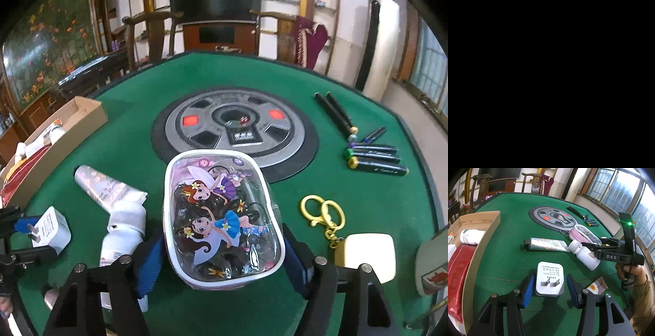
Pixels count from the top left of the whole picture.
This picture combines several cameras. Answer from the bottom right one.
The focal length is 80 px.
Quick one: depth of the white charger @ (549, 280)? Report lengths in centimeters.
Approximately 10 centimeters.
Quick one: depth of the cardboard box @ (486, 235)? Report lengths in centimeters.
Approximately 12 centimeters.
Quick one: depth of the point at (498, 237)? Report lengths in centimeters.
Approximately 16 centimeters.
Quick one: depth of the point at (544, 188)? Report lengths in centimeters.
Approximately 88 centimeters.
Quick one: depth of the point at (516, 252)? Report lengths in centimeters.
Approximately 15 centimeters.
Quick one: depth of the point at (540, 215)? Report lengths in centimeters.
Approximately 27 centimeters.
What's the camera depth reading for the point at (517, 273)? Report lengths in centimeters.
Approximately 12 centimeters.
